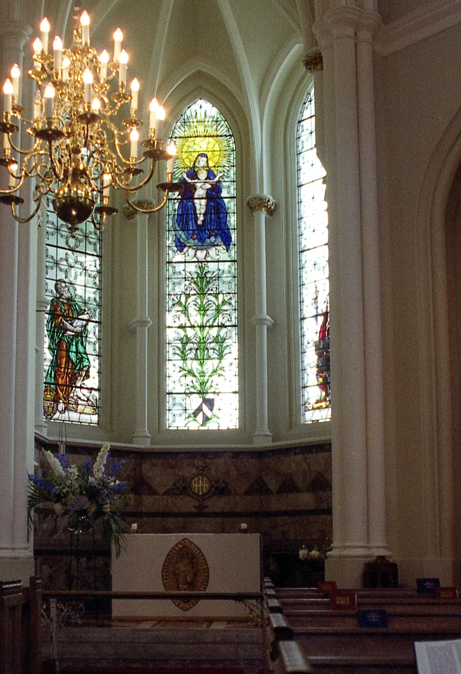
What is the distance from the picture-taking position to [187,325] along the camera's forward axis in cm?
1322

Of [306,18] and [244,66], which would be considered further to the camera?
[244,66]

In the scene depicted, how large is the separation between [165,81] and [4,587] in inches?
394

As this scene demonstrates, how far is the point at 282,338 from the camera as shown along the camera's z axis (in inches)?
505

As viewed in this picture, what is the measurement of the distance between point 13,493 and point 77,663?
1745 millimetres

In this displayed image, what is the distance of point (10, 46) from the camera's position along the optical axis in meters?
9.36

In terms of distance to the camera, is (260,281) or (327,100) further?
(260,281)

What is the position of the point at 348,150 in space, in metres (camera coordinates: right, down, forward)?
(1.10, -1.74, 9.08)

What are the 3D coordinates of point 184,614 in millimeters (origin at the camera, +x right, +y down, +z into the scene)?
(-442, 2674, 8833)

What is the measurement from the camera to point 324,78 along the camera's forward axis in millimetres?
9374

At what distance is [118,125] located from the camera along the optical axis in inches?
517

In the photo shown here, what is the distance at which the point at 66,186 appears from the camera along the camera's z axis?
589 cm

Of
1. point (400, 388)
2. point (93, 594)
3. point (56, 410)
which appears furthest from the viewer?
point (56, 410)

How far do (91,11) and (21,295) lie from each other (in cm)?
519

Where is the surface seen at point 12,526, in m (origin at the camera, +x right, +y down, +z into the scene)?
(-2.03, 1.76, 8.52)

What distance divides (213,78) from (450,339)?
6.52 metres

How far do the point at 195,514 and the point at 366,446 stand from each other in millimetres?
3991

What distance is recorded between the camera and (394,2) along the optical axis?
9577 mm

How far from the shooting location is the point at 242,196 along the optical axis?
13.5 meters

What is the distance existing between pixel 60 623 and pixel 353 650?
18.2 feet

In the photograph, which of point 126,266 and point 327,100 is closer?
point 327,100

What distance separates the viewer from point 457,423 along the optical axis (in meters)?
9.09

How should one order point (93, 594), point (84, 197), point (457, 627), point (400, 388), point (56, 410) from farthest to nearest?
point (56, 410) > point (400, 388) > point (93, 594) > point (84, 197) > point (457, 627)
